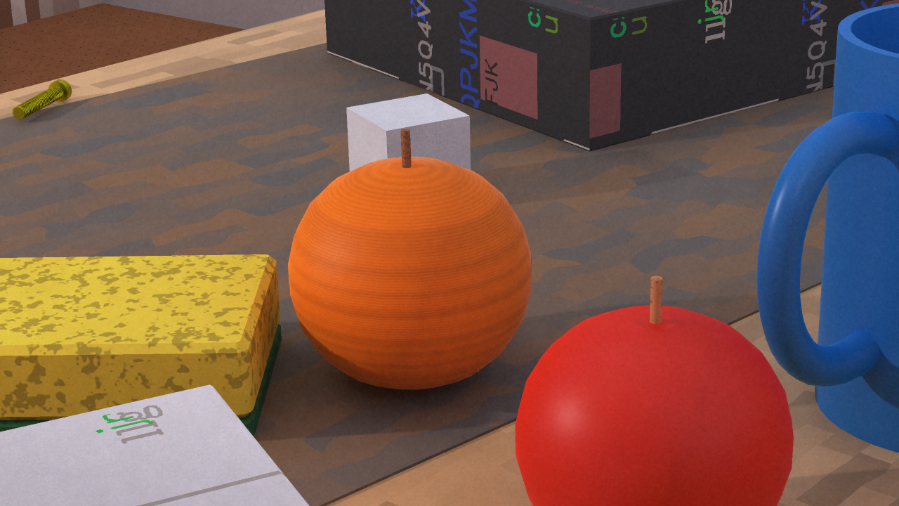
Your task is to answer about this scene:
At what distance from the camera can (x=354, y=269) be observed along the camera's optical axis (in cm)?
42.0

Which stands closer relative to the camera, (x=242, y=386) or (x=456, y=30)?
(x=242, y=386)

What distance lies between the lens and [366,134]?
57.8 cm

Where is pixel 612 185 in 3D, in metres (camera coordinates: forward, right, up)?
(0.602, 0.059, 0.025)

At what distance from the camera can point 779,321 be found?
385 mm

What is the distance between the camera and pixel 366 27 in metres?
0.747

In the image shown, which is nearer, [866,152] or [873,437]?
[866,152]

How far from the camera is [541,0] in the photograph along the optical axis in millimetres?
646

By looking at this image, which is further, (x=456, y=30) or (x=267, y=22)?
(x=267, y=22)

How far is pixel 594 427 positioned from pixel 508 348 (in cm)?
13.5

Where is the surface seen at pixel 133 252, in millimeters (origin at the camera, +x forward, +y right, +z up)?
(551, -105, 0)

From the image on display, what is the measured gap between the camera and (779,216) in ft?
1.238

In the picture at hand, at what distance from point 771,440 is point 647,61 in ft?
1.037

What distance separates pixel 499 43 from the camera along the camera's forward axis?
0.668 metres

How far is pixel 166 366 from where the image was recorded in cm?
41.9

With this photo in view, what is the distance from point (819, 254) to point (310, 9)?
3.540 metres

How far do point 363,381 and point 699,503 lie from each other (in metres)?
0.129
